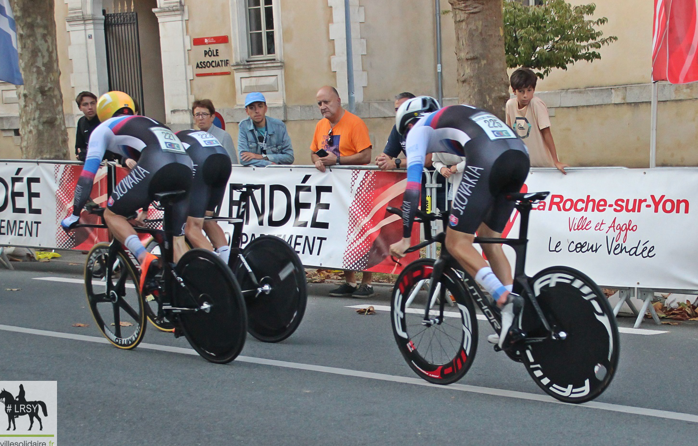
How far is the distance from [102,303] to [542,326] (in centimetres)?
342

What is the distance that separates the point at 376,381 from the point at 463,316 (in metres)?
0.80

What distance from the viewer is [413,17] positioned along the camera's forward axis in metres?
22.0

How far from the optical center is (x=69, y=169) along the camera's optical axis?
1011 centimetres

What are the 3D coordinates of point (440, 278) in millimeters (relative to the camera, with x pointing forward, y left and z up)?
(5159, -572, -343)

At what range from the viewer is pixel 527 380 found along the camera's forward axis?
5.33 meters

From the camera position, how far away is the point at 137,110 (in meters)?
6.75

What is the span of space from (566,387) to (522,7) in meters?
14.9

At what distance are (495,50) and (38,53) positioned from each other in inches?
307

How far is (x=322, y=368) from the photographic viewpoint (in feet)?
18.8

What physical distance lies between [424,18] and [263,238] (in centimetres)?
1691

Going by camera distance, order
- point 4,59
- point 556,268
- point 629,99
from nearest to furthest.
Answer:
point 556,268
point 4,59
point 629,99

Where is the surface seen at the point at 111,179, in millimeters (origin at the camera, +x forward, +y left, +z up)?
(9876, 2834, 520)

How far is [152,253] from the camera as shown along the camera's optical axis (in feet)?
20.3

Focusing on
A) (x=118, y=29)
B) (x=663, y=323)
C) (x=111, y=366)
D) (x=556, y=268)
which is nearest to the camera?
(x=556, y=268)

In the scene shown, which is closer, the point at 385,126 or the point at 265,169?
the point at 265,169

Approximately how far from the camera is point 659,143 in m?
19.9

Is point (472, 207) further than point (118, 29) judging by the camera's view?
No

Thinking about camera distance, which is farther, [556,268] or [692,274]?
[692,274]

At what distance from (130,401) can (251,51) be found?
1822cm

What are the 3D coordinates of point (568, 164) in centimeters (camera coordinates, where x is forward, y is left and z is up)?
(2078, -550, 147)

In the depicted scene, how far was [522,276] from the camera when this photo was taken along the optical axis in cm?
479

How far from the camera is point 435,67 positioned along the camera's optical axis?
2243cm
